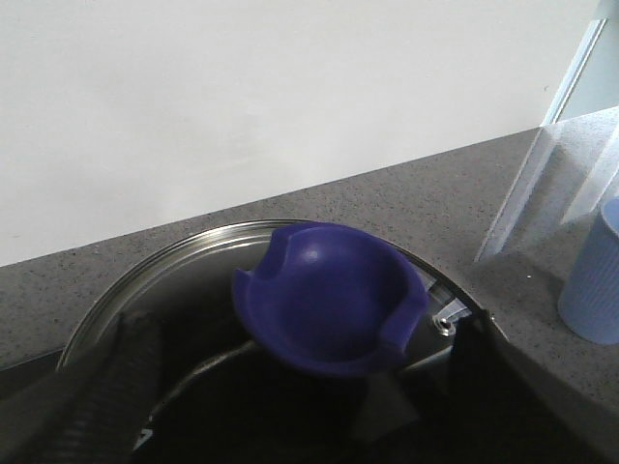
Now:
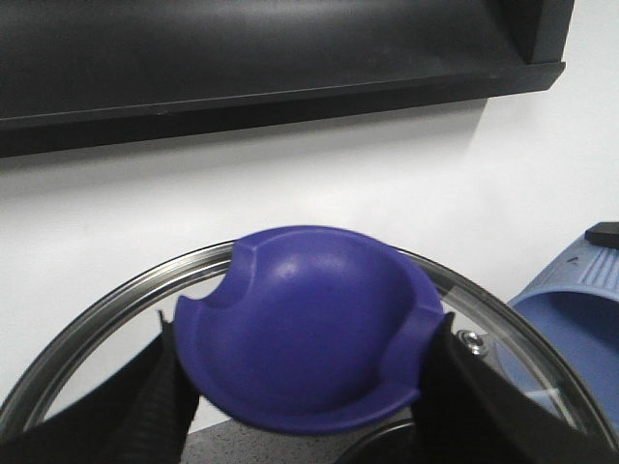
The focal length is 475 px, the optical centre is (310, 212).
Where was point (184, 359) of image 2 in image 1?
on the gripper
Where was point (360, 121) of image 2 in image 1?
out of view
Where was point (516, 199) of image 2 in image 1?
[409, 22]
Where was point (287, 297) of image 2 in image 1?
moved
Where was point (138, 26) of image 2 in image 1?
out of view
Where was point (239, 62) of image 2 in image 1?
out of view
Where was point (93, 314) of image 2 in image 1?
moved
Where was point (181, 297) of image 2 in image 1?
moved
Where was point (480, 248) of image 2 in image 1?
[362, 78]
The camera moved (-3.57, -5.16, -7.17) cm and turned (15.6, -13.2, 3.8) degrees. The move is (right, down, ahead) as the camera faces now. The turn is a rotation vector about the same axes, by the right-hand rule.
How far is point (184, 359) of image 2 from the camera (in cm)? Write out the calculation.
Same point in image 1: it moves with the camera, so can't triangulate
Depth by eye ~ 9.4 cm
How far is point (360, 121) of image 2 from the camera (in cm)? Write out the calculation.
Same point in image 1: out of view, so can't triangulate
Depth by eye ~ 42.0 cm
